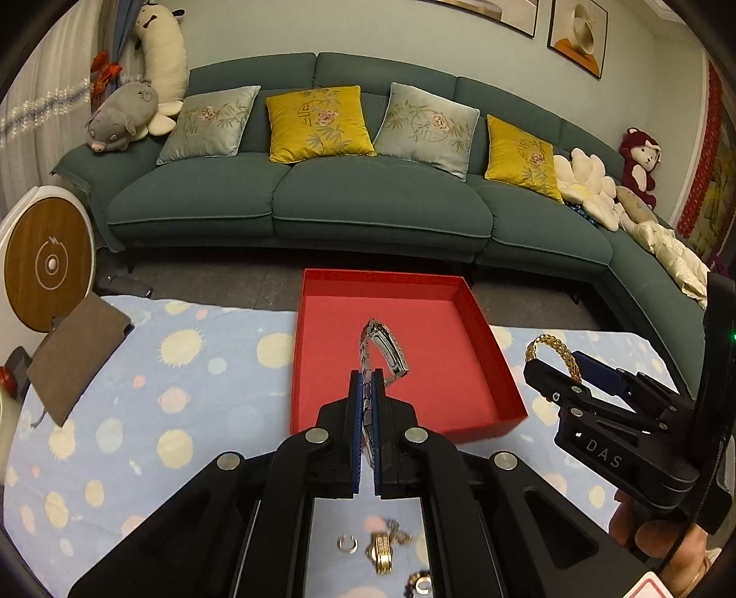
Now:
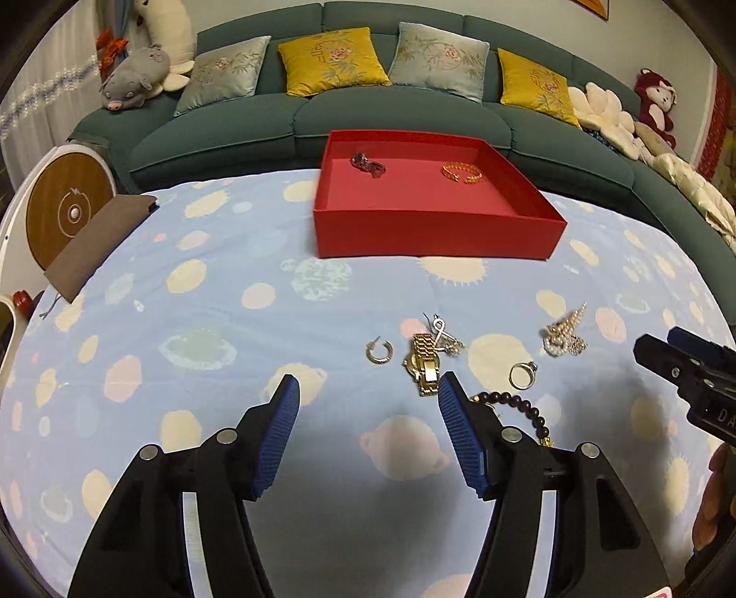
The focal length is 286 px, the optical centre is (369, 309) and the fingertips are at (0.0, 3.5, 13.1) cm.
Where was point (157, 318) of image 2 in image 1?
[156, 487]
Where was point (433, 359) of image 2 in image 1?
[388, 553]
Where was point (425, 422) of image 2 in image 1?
[380, 590]
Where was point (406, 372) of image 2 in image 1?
[367, 558]
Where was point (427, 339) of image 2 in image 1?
[384, 537]
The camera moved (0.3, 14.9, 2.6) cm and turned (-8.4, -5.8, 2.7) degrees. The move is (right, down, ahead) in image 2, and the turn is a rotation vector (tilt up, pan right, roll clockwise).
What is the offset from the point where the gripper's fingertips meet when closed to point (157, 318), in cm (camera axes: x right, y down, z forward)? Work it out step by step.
Match in image 1: (156, 487)
Lens distortion: too large to triangulate
Depth by eye ≈ 20.0 cm
Right of the camera ≈ -18.7 cm
Down from the camera ≈ 0.8 cm
Offset = (right, down, depth) - fingertips = (-18.7, 0.8, 20.0) - (0.0, 3.5, 13.1) = (-18.7, -2.7, 6.9) cm
If I closed now, would that point be between the fingertips? no
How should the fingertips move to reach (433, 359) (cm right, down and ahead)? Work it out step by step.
Match in image 1: (388, 553)
Lens distortion: too large to triangulate
Depth by eye ≈ 17.8 cm
Right of the camera = (x - centre x) · depth / focal length = (433 - 369) · 17.8 / 286 = 4.0 cm
Down from the camera = (y - centre y) · depth / focal length = (359 - 309) · 17.8 / 286 = 3.1 cm
Offset = (right, down, depth) - fingertips = (4.0, 3.1, 17.8) - (0.0, 3.5, 13.1) = (4.0, -0.4, 4.7) cm
If I closed now, would that point be between the fingertips? no
